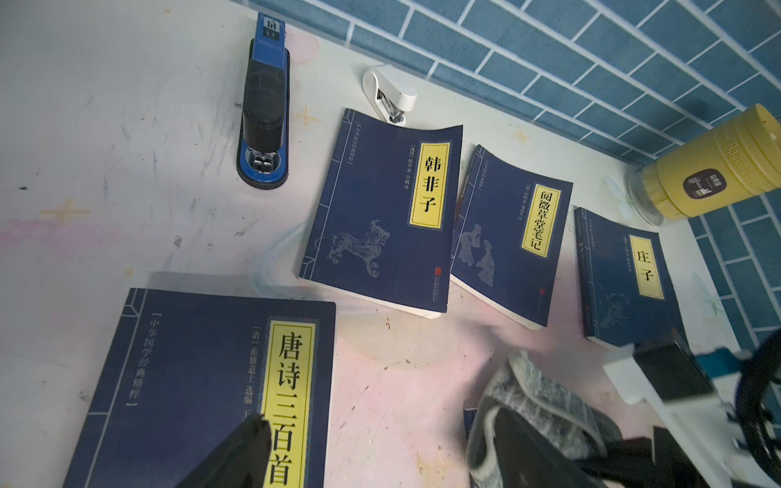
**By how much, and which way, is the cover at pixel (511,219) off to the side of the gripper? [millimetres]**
About 153mm to the right, I think.

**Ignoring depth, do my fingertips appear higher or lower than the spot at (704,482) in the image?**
In the image, the fingertips appear higher than the spot at (704,482).

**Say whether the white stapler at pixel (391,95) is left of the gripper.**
No

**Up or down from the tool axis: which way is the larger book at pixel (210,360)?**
You'd move down.

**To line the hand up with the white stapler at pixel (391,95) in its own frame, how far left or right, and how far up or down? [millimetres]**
It's 11mm to the right and 103mm up.

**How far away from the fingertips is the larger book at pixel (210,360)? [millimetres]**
127mm away.

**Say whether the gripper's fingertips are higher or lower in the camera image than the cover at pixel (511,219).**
In the camera image, the gripper's fingertips appear lower than the cover at pixel (511,219).

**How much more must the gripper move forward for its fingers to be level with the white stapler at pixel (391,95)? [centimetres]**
I'd say 26.6cm.

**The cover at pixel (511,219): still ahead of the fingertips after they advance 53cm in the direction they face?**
No

